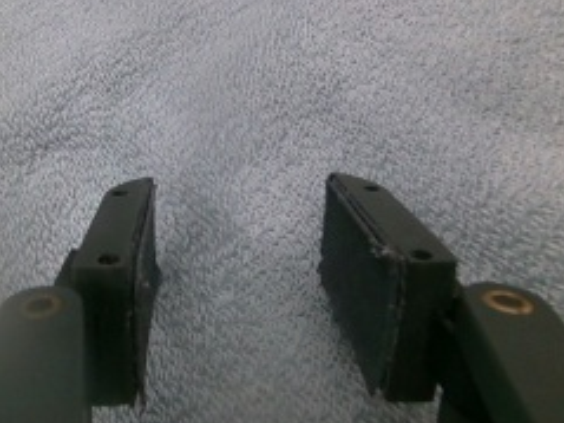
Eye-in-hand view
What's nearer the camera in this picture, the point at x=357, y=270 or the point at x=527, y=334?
the point at x=527, y=334
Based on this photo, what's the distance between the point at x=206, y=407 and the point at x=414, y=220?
7.4 cm
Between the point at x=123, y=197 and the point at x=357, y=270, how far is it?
4.9 cm
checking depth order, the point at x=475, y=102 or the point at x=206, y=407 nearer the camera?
the point at x=206, y=407
